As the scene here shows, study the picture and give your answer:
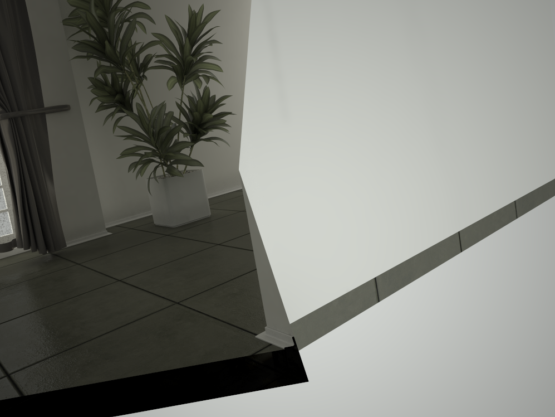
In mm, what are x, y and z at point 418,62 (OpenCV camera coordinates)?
(605, -621, 2053)

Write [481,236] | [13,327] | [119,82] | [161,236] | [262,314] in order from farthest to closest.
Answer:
[119,82]
[161,236]
[481,236]
[13,327]
[262,314]

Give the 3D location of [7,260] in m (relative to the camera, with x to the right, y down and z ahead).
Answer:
(-1.83, 0.35, 3.39)

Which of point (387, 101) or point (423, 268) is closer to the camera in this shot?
point (387, 101)

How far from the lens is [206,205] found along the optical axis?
3.64m

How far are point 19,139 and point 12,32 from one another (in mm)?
677

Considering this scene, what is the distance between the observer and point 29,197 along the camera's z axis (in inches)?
118

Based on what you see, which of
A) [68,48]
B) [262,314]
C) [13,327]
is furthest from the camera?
[68,48]

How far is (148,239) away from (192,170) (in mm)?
726

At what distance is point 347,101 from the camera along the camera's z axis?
5.82 ft

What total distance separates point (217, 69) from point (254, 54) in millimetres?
2221

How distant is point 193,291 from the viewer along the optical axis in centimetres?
211

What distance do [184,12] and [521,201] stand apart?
3.21 metres

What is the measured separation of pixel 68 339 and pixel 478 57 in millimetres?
2199

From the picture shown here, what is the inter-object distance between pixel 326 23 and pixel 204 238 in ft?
5.50

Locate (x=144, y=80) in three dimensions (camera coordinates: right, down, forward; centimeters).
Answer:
(-113, -108, 410)

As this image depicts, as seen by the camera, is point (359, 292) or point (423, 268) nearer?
point (359, 292)

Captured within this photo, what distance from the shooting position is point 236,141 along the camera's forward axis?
15.5 feet

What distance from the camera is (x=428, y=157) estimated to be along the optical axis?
212 centimetres

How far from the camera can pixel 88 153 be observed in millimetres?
3548

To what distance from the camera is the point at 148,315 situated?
6.34 feet

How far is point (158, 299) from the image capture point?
2096 millimetres

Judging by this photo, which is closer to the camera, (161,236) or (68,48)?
(161,236)
